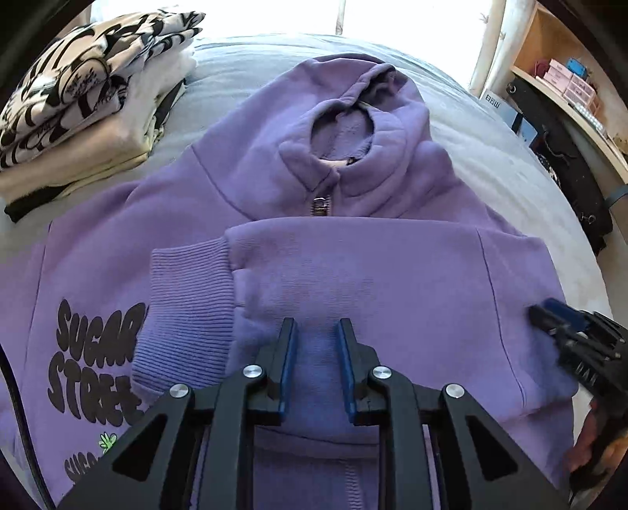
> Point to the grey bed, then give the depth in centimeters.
(490, 165), 27.9 centimeters
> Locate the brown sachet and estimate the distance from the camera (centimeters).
I don't see any brown sachet in this image.
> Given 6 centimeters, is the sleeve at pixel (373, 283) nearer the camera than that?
No.
